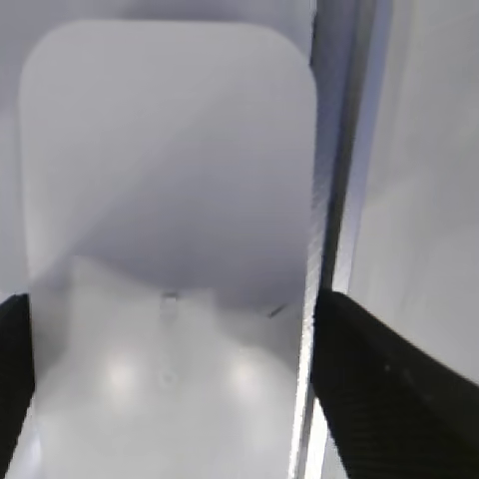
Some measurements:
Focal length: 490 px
Compute the displacement from the fingertips to the eraser seen at (x=167, y=199) in the end-effector frame. I need it in meters. Format: JSON Count right and down and forward as positive.
Answer:
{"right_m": -0.001, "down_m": -0.032, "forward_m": 0.002}
